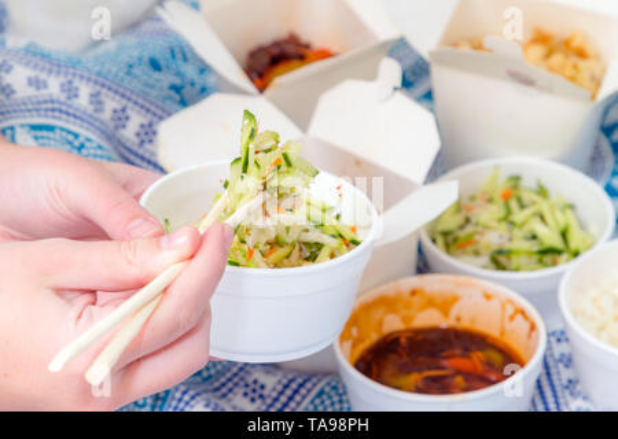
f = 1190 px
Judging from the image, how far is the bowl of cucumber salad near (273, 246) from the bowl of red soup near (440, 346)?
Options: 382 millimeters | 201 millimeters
201 millimeters
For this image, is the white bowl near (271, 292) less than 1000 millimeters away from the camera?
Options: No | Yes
Yes
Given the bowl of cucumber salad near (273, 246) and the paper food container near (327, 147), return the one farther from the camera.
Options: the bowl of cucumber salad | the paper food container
the paper food container
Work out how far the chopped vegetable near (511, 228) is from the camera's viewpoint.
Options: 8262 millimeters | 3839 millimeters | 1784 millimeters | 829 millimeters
829 millimeters
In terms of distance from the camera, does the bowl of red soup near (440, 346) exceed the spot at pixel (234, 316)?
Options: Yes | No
Yes
